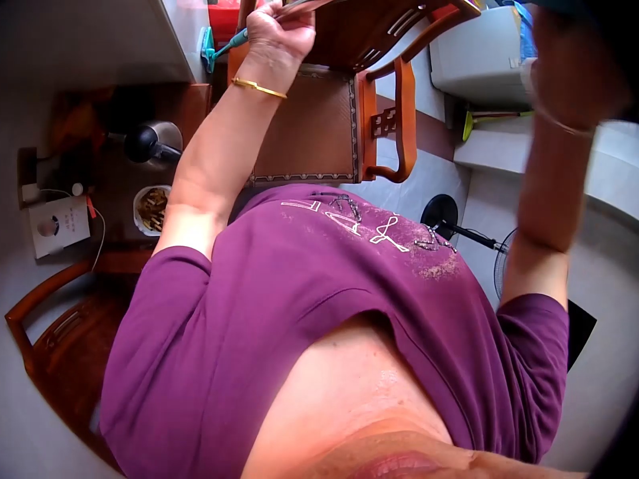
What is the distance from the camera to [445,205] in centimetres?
156.5

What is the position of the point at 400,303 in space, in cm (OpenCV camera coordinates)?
(5.8, 4.5, 16.6)

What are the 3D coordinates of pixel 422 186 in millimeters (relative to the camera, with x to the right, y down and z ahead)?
(692, -349, 1520)

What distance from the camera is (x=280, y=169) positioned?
35.32 inches

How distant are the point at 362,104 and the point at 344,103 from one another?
0.08 metres

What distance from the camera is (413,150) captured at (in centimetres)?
77.3

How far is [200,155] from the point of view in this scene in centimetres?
23.6

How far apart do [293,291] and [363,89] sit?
1.01 metres

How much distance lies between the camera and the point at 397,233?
0.24 m

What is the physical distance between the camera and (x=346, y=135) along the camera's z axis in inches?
36.85

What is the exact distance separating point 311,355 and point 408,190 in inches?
59.99

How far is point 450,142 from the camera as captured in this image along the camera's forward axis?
4.789ft

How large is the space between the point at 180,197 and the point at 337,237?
0.18m

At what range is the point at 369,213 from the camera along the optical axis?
269 mm

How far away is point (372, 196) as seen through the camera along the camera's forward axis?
1404mm

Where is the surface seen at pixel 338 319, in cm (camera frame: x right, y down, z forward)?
(1.1, 4.4, 13.2)

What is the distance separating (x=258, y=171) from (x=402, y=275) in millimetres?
798

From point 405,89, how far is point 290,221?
0.79 meters
